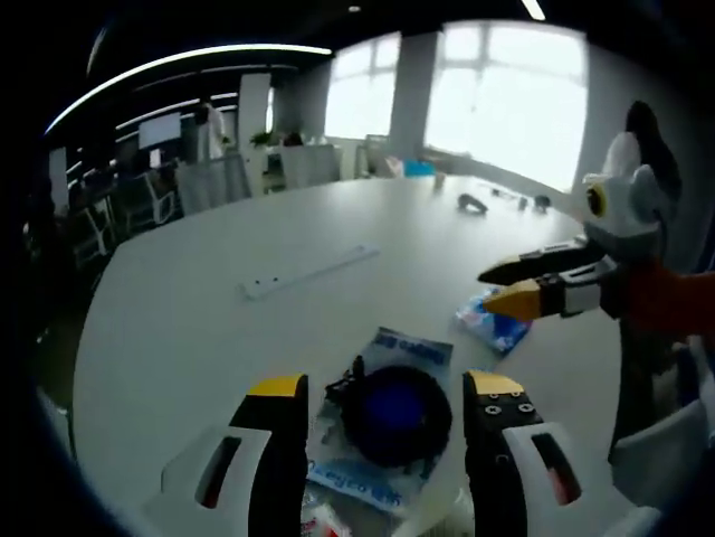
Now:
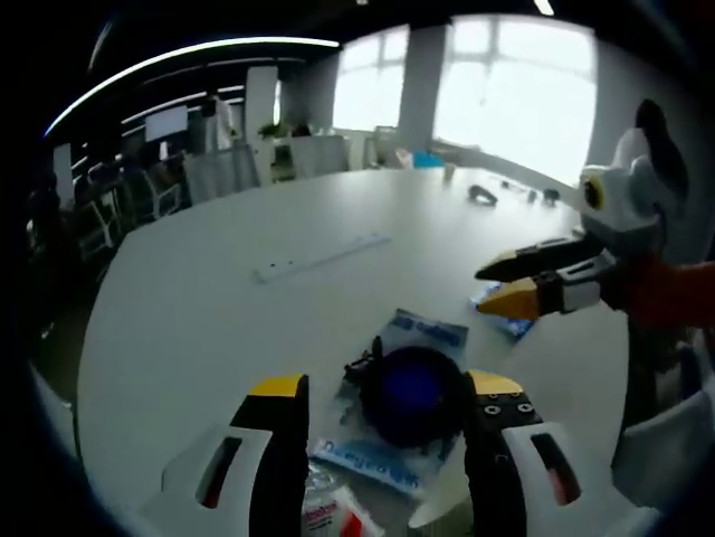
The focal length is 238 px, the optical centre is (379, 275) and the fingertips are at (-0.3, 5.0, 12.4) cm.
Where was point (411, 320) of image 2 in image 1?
[394, 338]
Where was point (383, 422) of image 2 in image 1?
[365, 442]
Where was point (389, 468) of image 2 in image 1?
[370, 487]
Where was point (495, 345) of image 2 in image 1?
[482, 360]
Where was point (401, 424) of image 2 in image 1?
[384, 443]
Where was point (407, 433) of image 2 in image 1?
[390, 452]
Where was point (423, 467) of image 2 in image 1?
[406, 485]
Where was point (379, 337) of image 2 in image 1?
[360, 356]
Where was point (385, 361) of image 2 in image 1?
[367, 381]
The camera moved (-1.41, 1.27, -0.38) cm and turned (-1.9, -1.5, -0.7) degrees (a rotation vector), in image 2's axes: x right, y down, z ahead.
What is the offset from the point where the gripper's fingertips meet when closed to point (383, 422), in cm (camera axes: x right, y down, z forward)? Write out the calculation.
Same point in image 1: (365, 442)
Lens distortion: too large to triangulate
Depth by eye ≈ 19.4 cm
Right of the camera ≈ 0.4 cm
Down from the camera ≈ 13.9 cm
Offset = (right, down, depth) − fingertips = (0.4, 13.9, 19.4) − (-0.3, 5.0, 12.4) = (0.7, 8.9, 7.0) cm
Between the fingers? no
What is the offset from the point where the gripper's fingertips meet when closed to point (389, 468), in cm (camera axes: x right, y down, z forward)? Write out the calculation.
Same point in image 1: (370, 487)
Lens distortion: too large to triangulate
Depth by eye ≈ 15.5 cm
Right of the camera ≈ 0.9 cm
Down from the camera ≈ 16.6 cm
Offset = (right, down, depth) − fingertips = (0.9, 16.6, 15.5) − (-0.3, 5.0, 12.4) = (1.2, 11.6, 3.1) cm
Between the fingers? no
